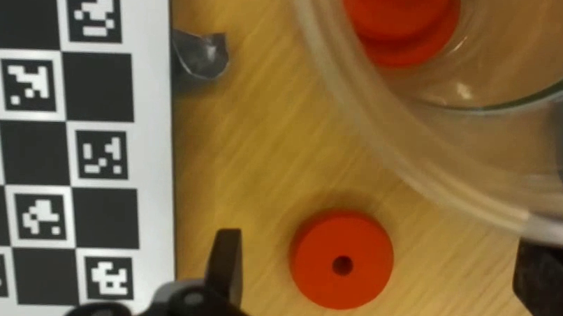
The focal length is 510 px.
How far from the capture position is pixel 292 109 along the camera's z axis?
0.175 m

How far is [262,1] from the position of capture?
0.546 feet

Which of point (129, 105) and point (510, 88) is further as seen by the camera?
point (510, 88)

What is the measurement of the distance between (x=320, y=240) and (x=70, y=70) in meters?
0.095

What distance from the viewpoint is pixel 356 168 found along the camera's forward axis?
0.181 meters

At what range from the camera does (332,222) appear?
17.4 cm

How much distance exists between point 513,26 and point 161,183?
0.127 m

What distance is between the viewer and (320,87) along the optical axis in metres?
0.174

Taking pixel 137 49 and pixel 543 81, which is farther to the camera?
pixel 543 81

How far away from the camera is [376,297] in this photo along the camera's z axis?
0.181 m

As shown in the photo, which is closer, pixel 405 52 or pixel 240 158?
pixel 405 52

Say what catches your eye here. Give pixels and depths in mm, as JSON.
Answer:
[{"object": "black-and-white checkered board", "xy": [9, 108], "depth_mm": 151}]

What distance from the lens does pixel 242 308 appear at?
0.188 m

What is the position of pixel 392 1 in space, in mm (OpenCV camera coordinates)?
(31, -43, 144)

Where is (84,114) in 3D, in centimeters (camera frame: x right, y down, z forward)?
(-5.8, -1.3, 15.1)

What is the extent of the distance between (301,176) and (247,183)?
0.019 metres

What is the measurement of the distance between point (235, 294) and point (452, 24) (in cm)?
10.4

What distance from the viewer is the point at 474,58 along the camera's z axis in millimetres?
176
